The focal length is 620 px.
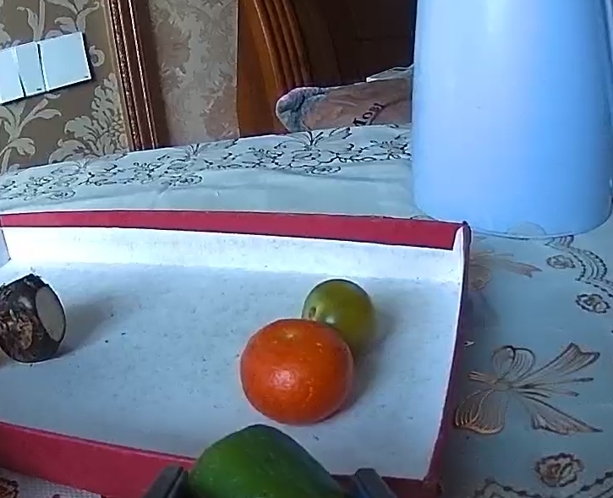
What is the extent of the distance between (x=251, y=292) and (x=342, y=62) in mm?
1110

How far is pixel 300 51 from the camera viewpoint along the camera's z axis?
1263 millimetres

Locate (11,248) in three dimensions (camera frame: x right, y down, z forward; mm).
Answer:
(-208, -5, 414)

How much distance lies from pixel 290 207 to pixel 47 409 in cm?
25.4

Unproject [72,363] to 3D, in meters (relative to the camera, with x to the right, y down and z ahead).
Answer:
(-0.115, 0.055, 0.292)

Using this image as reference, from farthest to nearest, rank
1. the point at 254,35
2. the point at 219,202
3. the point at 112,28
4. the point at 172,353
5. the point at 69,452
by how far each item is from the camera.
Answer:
the point at 254,35 > the point at 112,28 > the point at 219,202 > the point at 172,353 > the point at 69,452

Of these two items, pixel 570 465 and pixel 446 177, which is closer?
pixel 570 465

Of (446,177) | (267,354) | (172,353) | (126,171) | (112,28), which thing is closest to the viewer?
(267,354)

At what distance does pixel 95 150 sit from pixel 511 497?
104.1 cm

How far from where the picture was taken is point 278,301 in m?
0.33

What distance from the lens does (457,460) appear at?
0.22 meters

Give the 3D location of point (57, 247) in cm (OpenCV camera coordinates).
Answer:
(-16.7, -0.4, 40.3)

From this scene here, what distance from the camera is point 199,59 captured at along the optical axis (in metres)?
1.26

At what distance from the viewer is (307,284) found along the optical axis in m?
0.34

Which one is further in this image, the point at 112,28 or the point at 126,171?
the point at 112,28

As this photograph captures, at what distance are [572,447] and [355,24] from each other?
1.31 m

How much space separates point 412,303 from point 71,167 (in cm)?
46.1

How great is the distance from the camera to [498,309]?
310 millimetres

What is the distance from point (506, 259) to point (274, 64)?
96.1 centimetres

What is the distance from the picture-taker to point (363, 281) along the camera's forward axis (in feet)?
1.12

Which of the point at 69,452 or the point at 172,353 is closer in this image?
the point at 69,452

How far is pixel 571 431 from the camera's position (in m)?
0.22

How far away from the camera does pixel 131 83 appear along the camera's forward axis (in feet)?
3.65
